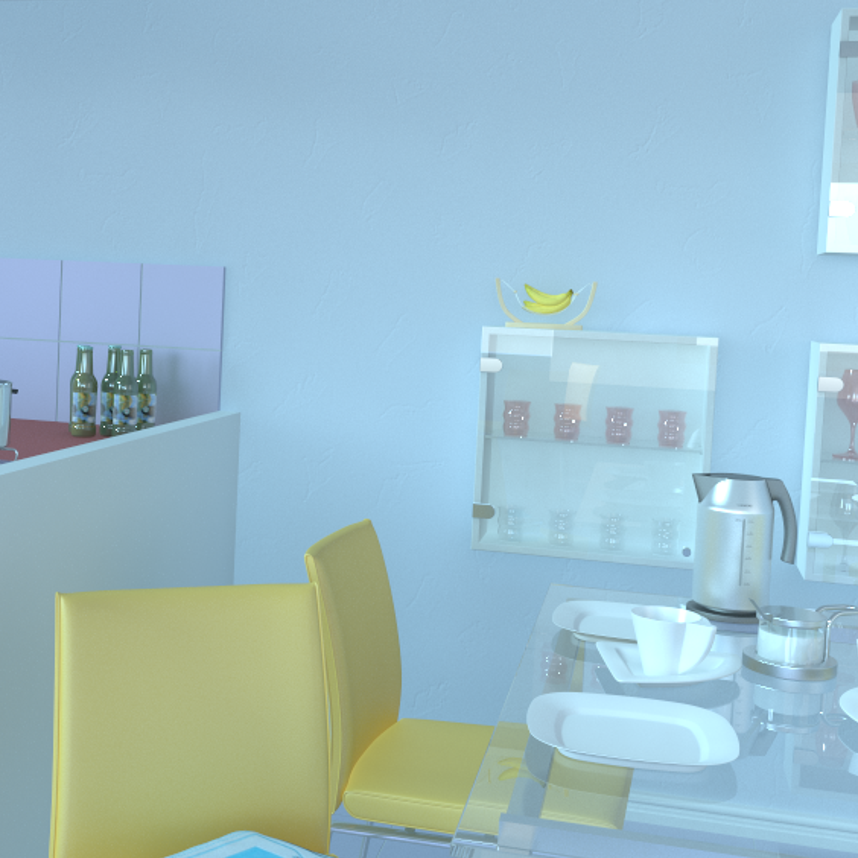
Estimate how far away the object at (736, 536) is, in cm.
215.7
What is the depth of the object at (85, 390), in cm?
283.2
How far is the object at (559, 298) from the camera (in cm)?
273.8
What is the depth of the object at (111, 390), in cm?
286.9
